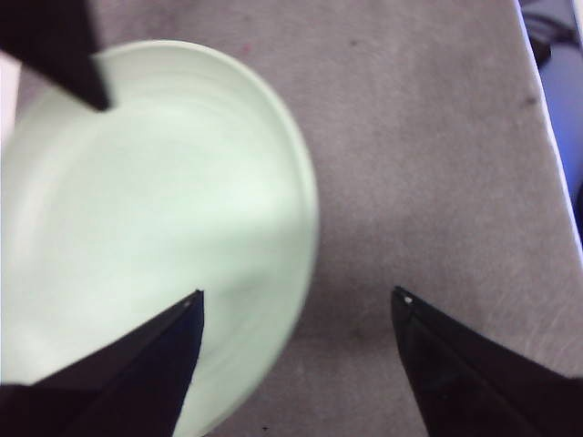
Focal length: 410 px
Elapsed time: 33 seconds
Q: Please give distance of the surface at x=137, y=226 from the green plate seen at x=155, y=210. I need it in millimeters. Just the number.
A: 14
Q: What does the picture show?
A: A blurry close-up shows a pale green round dish on a grey-brown surface, with dark gripper fingers at the bottom edge.
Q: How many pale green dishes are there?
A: There is one pale green dish.
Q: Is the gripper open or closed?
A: The gripper is open.
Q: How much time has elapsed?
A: 33 seconds have elapsed.
